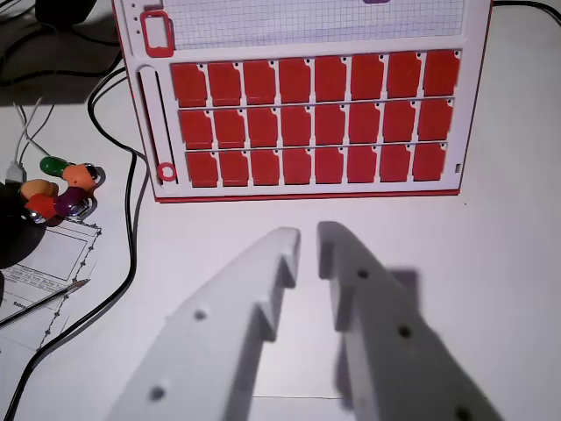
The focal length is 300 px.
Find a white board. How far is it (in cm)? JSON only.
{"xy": [470, 103], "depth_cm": 26.9}
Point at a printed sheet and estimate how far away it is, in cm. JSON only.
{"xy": [44, 263], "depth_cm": 30.6}
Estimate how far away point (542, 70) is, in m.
0.363
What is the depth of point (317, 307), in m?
0.273
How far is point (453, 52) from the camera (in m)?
0.255
